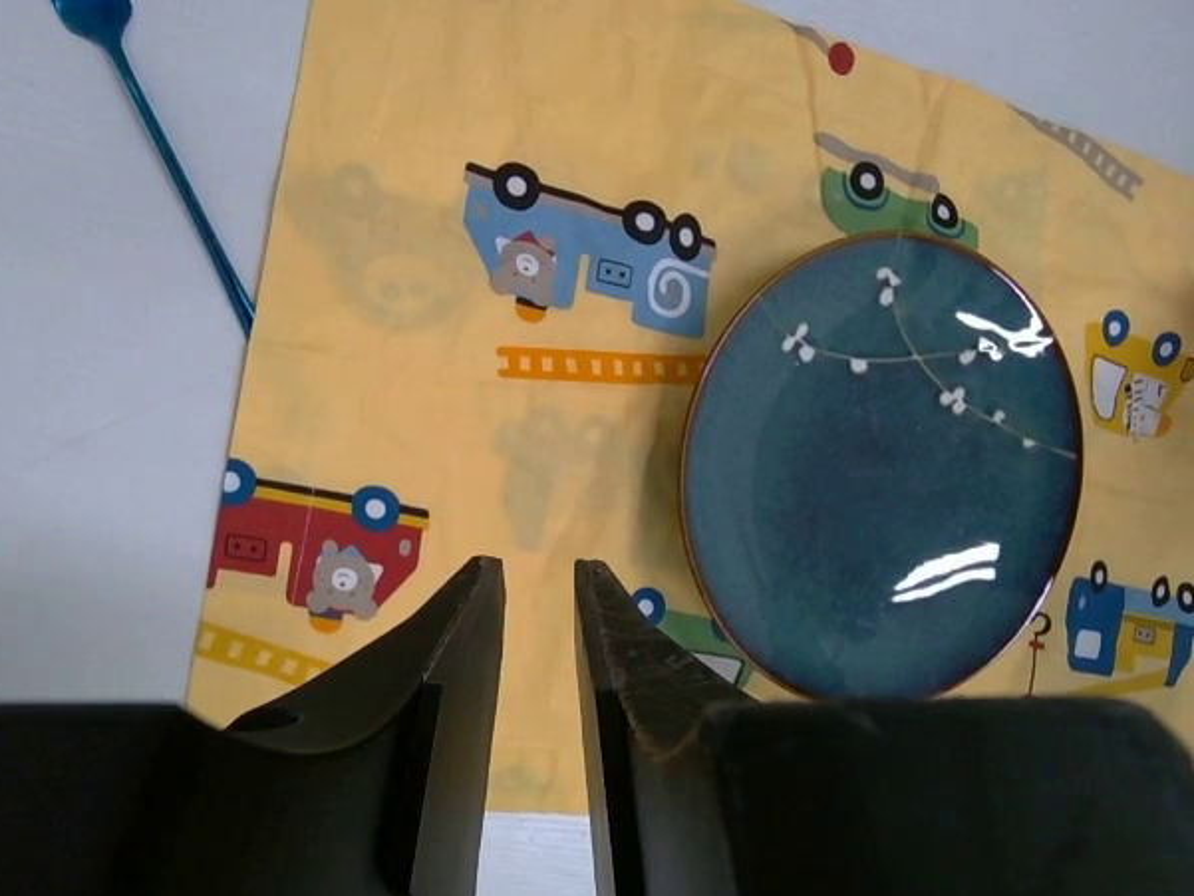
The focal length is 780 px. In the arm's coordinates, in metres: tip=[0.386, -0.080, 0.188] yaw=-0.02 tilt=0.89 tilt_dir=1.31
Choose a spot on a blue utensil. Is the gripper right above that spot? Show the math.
Blue utensil: pixel (163, 140)
Going straight down, the gripper lands at: (427, 513)
Offset right in the image ≈ -0.094 m
Offset up in the image ≈ 0.136 m
Image right, in the arm's axes = (cos(yaw), sin(yaw)) = (cos(-0.02), sin(-0.02)) = (1.000, -0.020)
Image up, in the arm's axes = (-sin(yaw), cos(yaw)) = (0.020, 1.000)
Move = offset right * image right + offset up * image up = -0.094 * (1.000, -0.020) + 0.136 * (0.020, 1.000) = (-0.091, 0.138) m
Target = tip + move = (0.386, -0.080) + (-0.091, 0.138) = (0.295, 0.058) m
Length of the move = sqrt((-0.091)^2 + 0.138^2) = 0.165 m
Lined up (within 0.02 m)? 0.165 >= 0.02, so no
